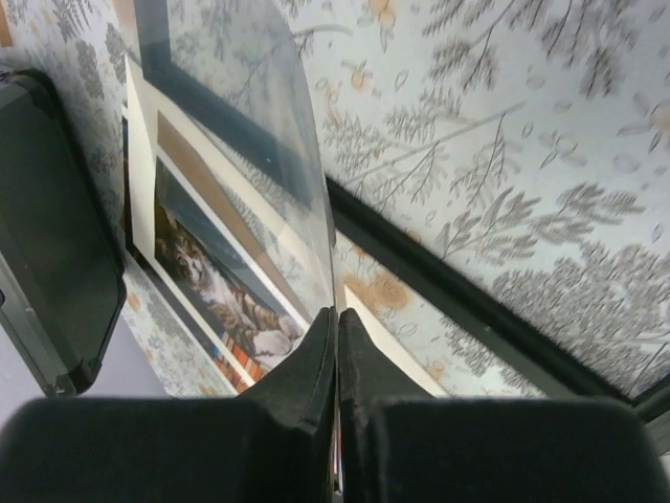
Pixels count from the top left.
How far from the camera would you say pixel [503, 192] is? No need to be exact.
22 centimetres
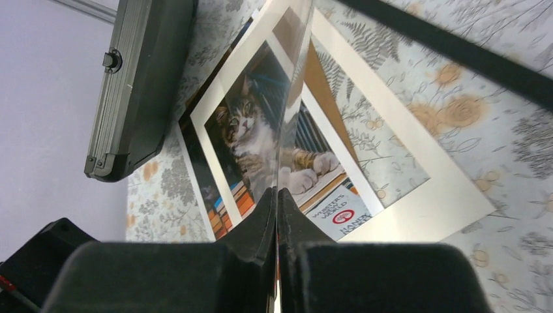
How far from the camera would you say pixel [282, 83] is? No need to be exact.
40 centimetres
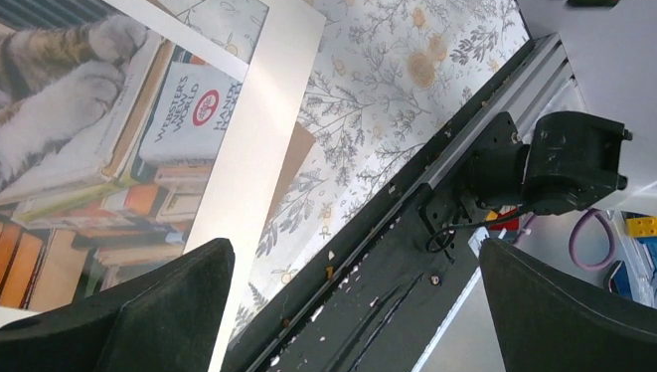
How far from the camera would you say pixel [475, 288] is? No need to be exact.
46 centimetres
